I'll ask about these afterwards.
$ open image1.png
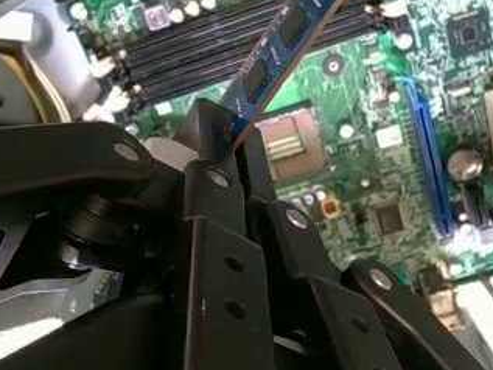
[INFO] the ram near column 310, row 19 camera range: 142 mm
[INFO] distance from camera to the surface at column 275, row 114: 345 mm
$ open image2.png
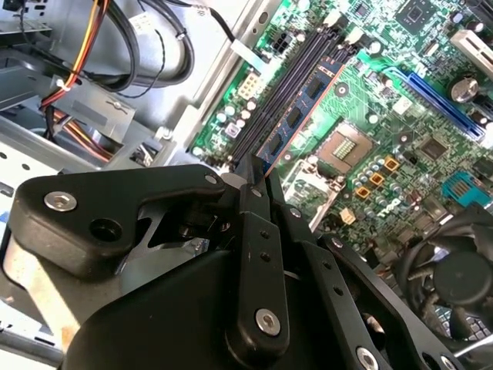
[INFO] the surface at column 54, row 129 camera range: 225 mm
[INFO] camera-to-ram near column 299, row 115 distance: 144 mm
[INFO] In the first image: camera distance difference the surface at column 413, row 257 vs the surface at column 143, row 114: 53 mm
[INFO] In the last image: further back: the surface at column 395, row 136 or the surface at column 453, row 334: the surface at column 395, row 136
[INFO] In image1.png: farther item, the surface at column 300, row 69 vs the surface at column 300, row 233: the surface at column 300, row 69
